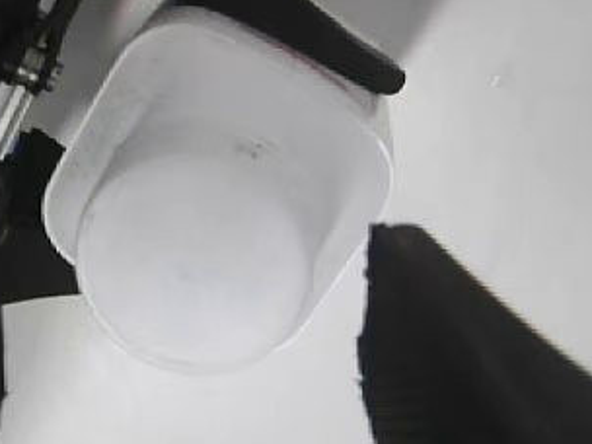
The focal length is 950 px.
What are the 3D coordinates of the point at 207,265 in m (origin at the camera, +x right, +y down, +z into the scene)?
(-0.014, 0.007, 0.152)

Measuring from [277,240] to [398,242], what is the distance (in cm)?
3.9

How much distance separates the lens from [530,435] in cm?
8.0

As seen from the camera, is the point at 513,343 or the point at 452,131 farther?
the point at 452,131

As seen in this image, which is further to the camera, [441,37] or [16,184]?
[441,37]

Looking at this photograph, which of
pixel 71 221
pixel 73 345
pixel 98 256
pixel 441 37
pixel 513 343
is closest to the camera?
pixel 513 343

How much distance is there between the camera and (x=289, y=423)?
311 millimetres

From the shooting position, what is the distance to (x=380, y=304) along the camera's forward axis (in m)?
0.114

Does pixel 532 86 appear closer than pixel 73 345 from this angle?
Yes

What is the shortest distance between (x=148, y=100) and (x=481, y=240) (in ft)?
0.451

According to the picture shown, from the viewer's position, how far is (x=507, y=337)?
0.095m

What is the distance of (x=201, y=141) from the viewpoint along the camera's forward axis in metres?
0.155

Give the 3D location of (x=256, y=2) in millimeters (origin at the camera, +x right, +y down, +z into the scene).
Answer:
(-8, -44, 189)

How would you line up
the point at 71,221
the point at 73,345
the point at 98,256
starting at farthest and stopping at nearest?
the point at 73,345 → the point at 71,221 → the point at 98,256

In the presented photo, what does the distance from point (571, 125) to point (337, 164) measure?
4.47 inches

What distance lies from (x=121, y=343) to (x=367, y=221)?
0.164ft

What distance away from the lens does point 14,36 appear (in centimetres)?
17.2

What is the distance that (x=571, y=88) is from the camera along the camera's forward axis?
0.853 ft

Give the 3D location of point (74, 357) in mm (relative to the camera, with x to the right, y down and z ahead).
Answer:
(-72, 44, 312)

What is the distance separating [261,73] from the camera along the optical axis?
0.171m

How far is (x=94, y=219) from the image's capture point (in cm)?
15.2

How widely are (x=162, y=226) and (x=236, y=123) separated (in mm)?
25
